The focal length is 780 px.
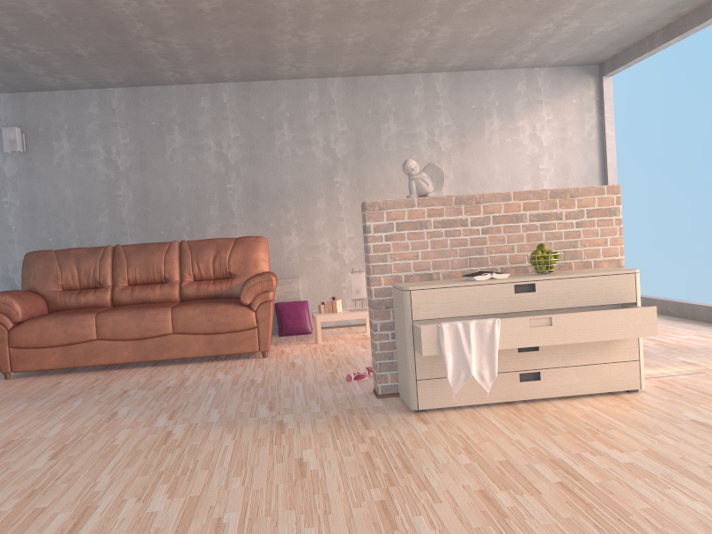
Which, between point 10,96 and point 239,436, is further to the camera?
point 10,96

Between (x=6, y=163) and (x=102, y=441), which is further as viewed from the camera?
(x=6, y=163)

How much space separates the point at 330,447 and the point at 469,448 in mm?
585

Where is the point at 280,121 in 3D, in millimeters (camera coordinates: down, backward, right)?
(-1428, -7713, -737)

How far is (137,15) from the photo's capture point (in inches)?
211

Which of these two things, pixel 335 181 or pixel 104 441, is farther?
pixel 335 181

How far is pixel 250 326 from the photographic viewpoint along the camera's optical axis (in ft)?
19.7

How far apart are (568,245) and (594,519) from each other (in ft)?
7.37

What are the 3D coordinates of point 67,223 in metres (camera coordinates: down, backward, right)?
(-0.42, -7.55, -2.77)

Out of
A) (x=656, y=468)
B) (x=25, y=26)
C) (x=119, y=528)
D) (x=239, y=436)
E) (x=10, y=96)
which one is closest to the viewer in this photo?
(x=119, y=528)

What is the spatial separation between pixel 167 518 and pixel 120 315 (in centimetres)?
363

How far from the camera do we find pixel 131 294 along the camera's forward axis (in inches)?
256

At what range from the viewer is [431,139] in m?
7.85

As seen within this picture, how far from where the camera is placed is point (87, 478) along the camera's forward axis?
3.04 meters

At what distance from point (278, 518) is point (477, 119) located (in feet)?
20.0

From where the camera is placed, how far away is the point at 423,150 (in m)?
7.85

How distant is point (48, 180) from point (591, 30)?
5125mm

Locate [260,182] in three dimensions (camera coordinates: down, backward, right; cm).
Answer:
(-82, -771, -94)

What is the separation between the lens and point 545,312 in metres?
3.92

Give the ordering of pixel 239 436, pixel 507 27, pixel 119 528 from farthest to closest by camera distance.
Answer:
pixel 507 27 → pixel 239 436 → pixel 119 528

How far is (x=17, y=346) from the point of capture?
19.2ft

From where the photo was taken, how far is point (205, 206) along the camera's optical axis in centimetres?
767

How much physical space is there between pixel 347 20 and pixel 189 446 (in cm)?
359
